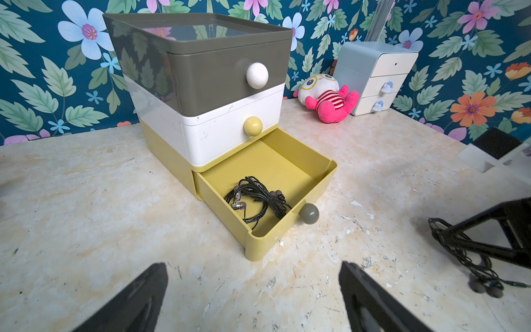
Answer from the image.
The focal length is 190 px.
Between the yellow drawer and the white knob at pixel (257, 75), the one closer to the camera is the white knob.
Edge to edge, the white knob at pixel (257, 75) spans 2.8 cm.
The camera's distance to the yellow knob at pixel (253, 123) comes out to 27.7 cm.
